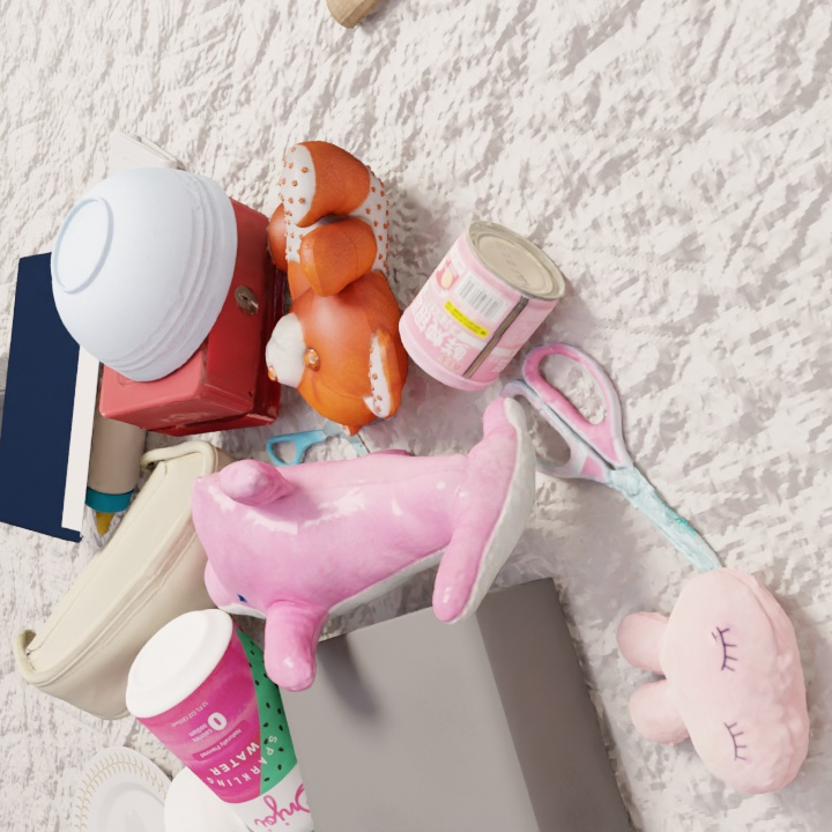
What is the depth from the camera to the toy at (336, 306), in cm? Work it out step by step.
Edge pixels: (334, 145), (334, 424)
Physical span across the view ~ 17.8 cm
Span in pixels = 424 - 145 = 279 px
Focal length ~ 1060 px
Distance from the camera = focal length * physical span / span in pixels = 1060 * 17.8 / 279 = 67.6 cm
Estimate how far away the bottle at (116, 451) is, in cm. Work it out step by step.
Edge pixels: (99, 385), (103, 536)
Physical span across the view ~ 13.2 cm
Span in pixels = sqrt((103 - 99)**2 + (536 - 385)**2) = 151 px
Distance from the camera = focal length * physical span / span in pixels = 1060 * 13.2 / 151 = 92.7 cm
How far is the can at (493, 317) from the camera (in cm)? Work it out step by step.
Edge pixels: (529, 241), (429, 375)
Physical span across the view ~ 9.6 cm
Span in pixels = sqrt((529 - 429)**2 + (375 - 241)**2) = 167 px
Distance from the camera = focal length * physical span / span in pixels = 1060 * 9.6 / 167 = 60.9 cm
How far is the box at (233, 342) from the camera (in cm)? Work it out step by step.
Edge pixels: (264, 214), (109, 418)
Physical span across the view ~ 18.9 cm
Span in pixels = sqrt((264 - 109)**2 + (418 - 214)**2) = 256 px
Distance from the camera = focal length * physical span / span in pixels = 1060 * 18.9 / 256 = 78.3 cm
